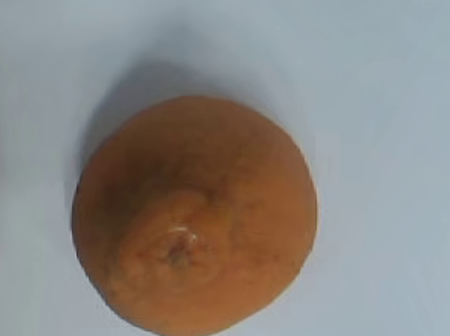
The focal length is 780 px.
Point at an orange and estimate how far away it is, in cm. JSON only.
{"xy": [193, 216], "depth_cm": 22.6}
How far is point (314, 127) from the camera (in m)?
0.28
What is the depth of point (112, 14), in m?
0.29
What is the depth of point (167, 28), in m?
0.29
